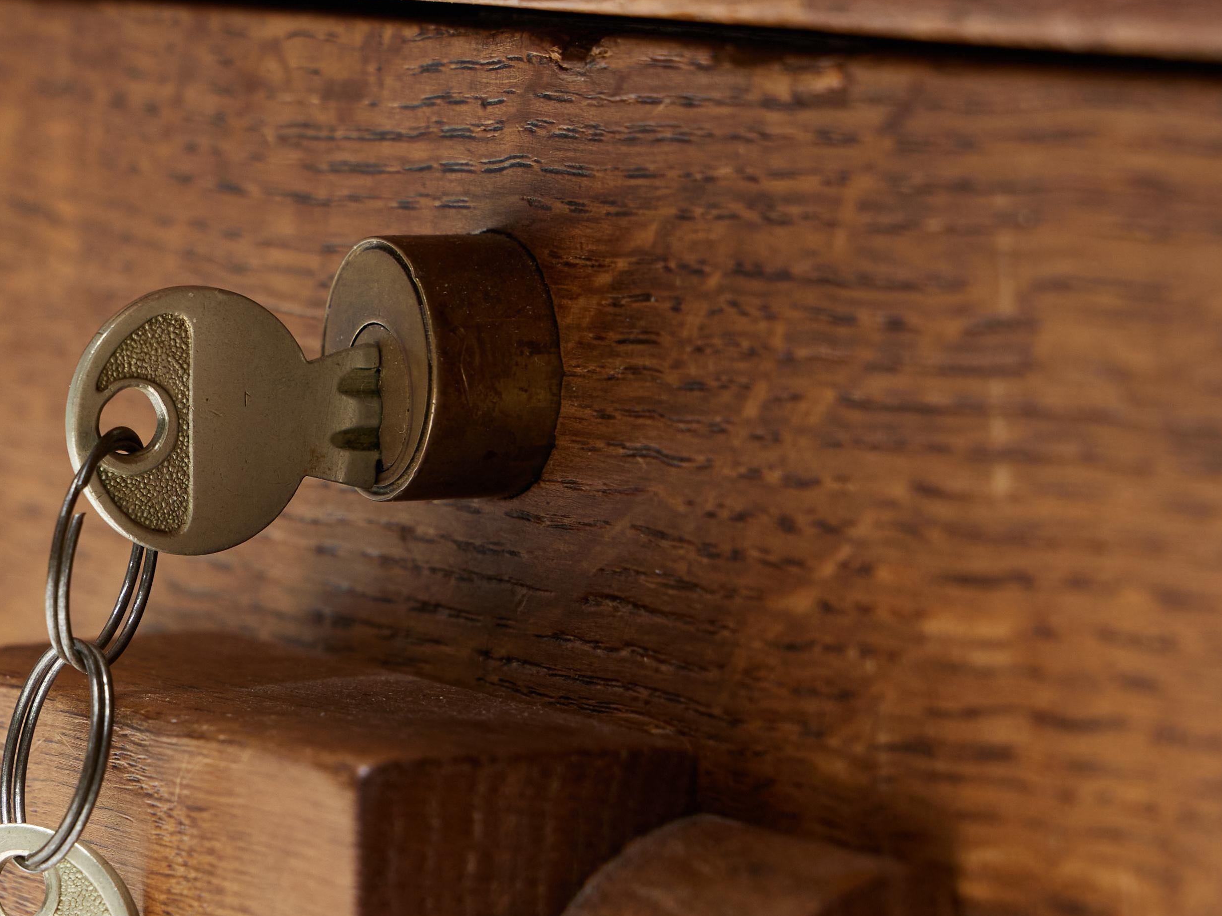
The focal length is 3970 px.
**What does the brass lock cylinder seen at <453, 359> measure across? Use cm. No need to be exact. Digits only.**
2

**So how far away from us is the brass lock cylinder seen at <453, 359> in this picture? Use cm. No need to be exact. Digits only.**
34

